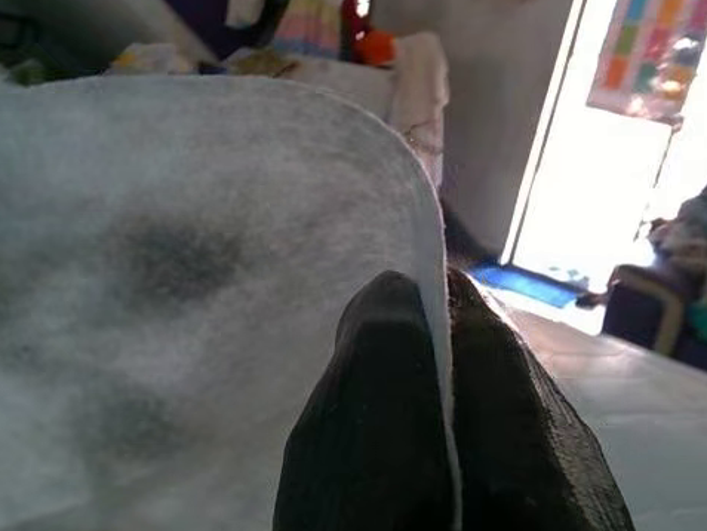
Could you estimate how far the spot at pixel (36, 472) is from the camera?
0.125 m
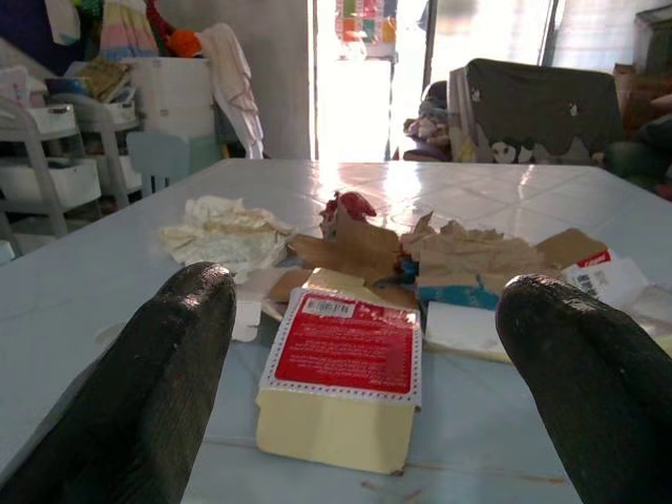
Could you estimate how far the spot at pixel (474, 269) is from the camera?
0.339 m
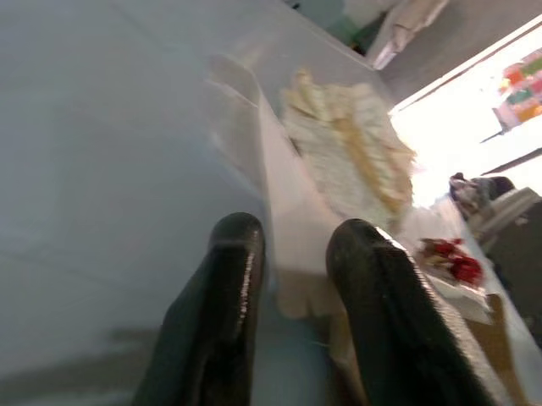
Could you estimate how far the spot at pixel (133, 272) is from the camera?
0.098 m
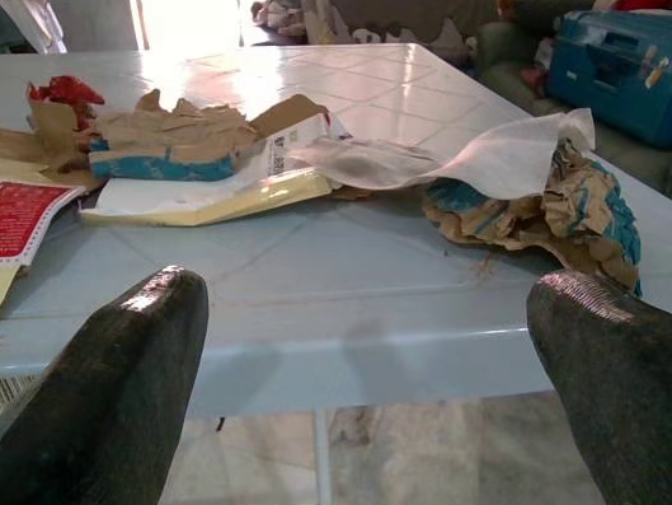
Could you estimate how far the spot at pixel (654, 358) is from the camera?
0.069 m
